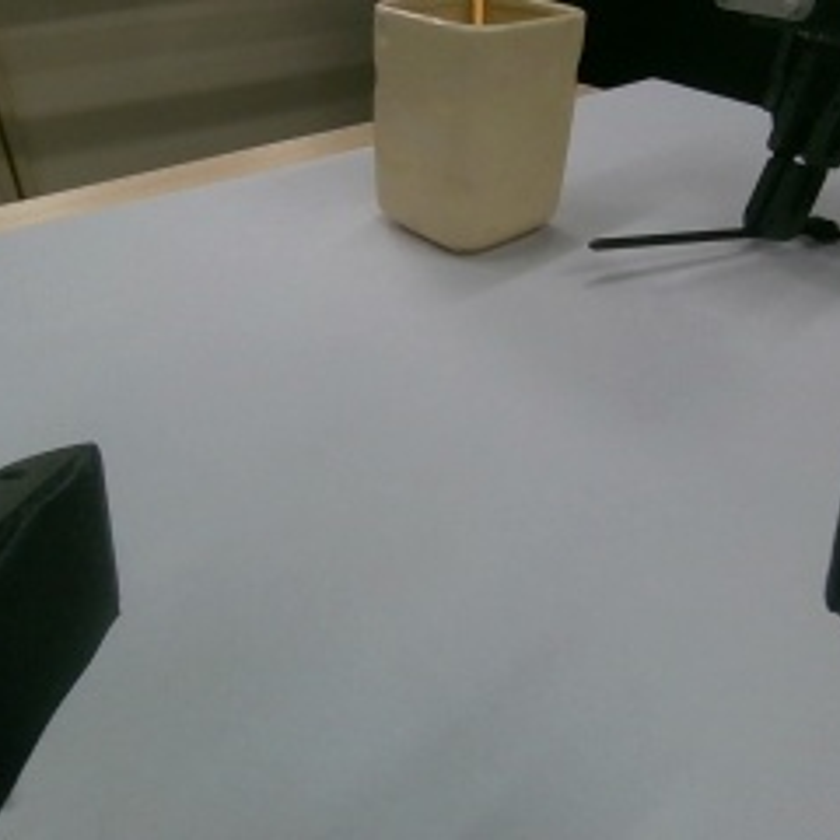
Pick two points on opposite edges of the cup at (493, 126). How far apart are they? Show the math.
True size ≈ 9.9 cm
Edge pixels: (372, 126), (568, 126)
Size in the image = 568 − 372 = 196 px
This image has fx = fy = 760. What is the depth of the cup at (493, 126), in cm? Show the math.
Distance = focal length × true size / size in the image = 760 × 9.9 / 196 = 38.4 cm
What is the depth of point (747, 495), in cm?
25.8
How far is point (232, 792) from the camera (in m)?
0.18
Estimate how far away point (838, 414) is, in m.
0.29
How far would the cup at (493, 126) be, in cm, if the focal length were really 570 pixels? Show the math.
Distance = focal length × true size / size in the image = 570 × 9.9 / 196 = 28.8 cm
